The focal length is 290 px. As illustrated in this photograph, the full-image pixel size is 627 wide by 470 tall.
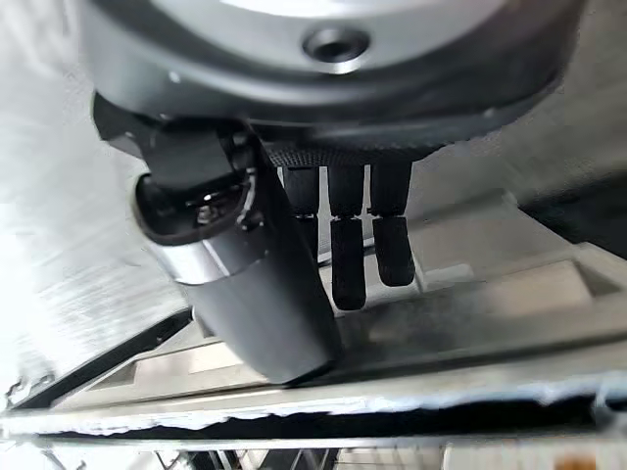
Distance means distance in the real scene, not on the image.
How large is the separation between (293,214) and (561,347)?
0.230 feet

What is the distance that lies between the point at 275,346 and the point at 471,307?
0.063m

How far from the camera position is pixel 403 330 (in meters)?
0.095

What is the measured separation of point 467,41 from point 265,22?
1.15 inches

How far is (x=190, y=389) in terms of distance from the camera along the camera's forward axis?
0.349ft

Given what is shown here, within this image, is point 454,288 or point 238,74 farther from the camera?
point 454,288

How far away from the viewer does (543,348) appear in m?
0.072

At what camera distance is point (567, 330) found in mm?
72

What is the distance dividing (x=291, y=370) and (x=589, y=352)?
0.224 feet

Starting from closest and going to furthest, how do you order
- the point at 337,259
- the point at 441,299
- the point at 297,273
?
the point at 297,273, the point at 441,299, the point at 337,259

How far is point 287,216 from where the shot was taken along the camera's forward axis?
6.6 centimetres

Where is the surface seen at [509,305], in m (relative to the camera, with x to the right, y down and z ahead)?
(0.059, 0.018, 0.088)

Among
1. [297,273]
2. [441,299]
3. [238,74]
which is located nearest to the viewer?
[238,74]

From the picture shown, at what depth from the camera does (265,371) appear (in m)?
0.077

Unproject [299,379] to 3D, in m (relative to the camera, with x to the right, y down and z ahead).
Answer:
(-0.004, 0.037, 0.081)

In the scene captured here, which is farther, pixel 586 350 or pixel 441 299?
pixel 441 299

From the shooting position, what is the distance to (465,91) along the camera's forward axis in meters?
0.047

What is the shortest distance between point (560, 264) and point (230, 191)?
0.108m

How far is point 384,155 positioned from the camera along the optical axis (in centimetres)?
8.6

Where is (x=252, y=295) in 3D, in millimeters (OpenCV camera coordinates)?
(-13, 11, 64)

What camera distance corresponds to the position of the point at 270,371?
0.077m

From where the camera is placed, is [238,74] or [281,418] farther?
[281,418]
